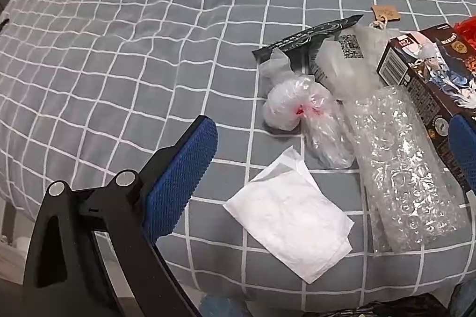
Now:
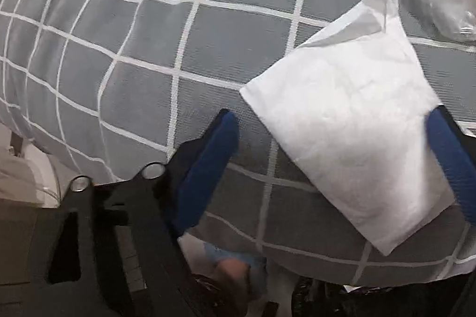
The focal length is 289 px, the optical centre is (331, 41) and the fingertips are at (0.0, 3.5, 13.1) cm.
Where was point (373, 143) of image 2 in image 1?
[292, 227]
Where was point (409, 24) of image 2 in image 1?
[310, 162]
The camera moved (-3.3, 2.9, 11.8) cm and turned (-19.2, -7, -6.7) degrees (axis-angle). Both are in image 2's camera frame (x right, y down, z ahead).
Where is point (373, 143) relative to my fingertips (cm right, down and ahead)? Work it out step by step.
Same point in image 1: (292, 227)
Lens distortion: too large to triangulate
Depth ≈ 11.2 cm
Right of the camera ≈ 1.7 cm
Down from the camera ≈ 4.2 cm
Offset = (right, down, depth) - fingertips = (1.7, 4.2, 11.2) - (0.0, 3.5, 13.1) = (1.7, 0.7, -1.9) cm
Between the fingers? yes
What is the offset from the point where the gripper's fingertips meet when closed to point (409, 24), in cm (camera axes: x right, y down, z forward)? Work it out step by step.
Same point in image 1: (310, 162)
Lens distortion: small
Without the rotation = (310, 162) rotated by (19.2, 7, 6.7) degrees = (338, 58)
Disparity in x = 338 - 409 = -71 px
Pixels from centre = 338 - 331 = 7 px
Depth = (focal length × move right - pixels from centre × move ahead) / disparity = (289 × (-3.3) - 7 × 11.8) / (-71) = (-953.7 - 82.6) / (-71) = -1036.3 / (-71) = 14.6 cm
Right of the camera ≈ 4.1 cm
Down from the camera ≈ -0.9 cm
Offset = (right, down, depth) - fingertips = (4.1, -0.9, 14.6) - (0.0, 3.5, 13.1) = (4.1, -4.4, 1.5) cm
Between the fingers? no
